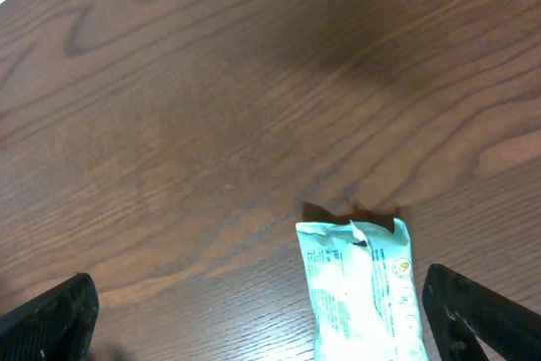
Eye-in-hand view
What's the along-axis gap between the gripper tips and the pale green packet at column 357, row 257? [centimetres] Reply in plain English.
About 10.6cm.
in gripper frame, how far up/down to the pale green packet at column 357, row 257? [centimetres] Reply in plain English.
It's 6.7cm down in the gripper's frame.
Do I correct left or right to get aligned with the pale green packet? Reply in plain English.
Hmm, right.
